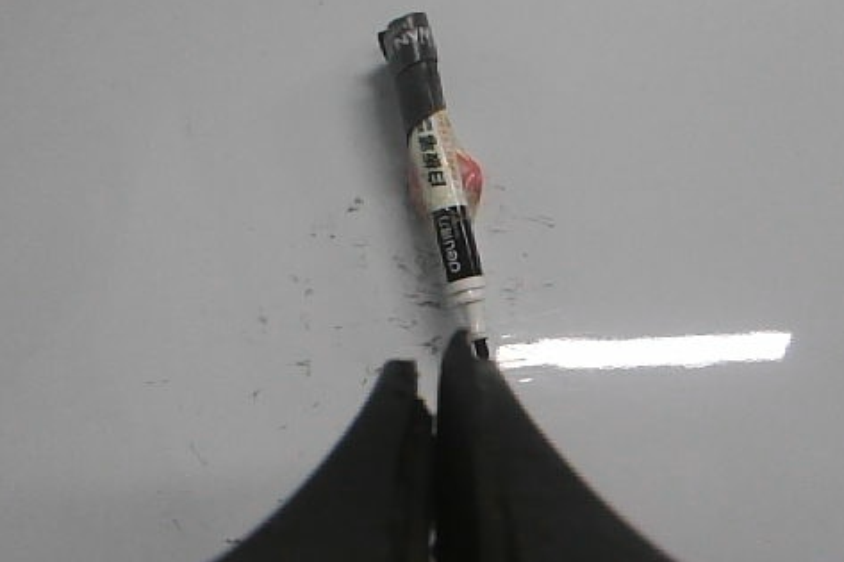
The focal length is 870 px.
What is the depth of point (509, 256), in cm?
35.1
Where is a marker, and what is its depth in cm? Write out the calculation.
Location: (409, 40)
Edge pixels: (394, 20), (483, 295)
Size in pixels = √((483 - 394)² + (295 - 20)²) = 289 px
Physical size ≈ 11.2 cm
Distance from the camera = focal length × physical size / size in pixels = 870 × 11.2 / 289 = 33.7 cm
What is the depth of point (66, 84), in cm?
36.2
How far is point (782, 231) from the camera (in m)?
0.353
